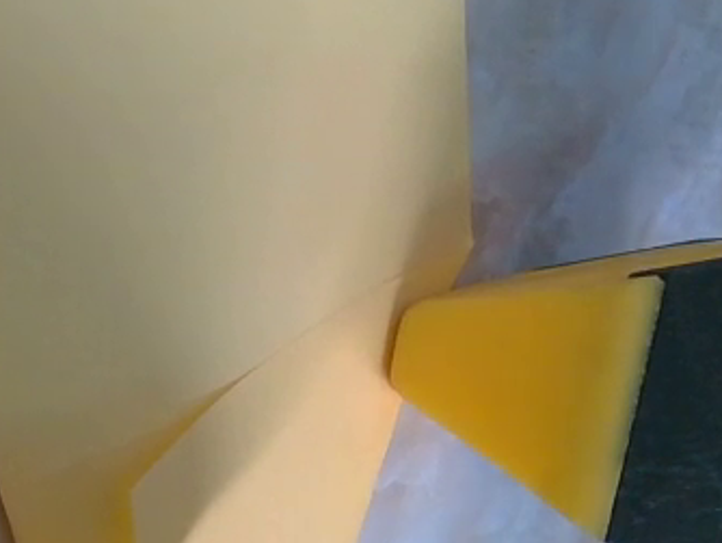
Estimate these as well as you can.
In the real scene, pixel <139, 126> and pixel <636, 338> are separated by 6.0 centimeters, point to point.
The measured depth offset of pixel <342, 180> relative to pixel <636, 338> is 2.2 centimeters.
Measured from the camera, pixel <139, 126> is 9.1 centimeters away.
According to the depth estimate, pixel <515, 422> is 11.2 centimeters from the camera.
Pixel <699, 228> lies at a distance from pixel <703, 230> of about 0.6 centimeters.
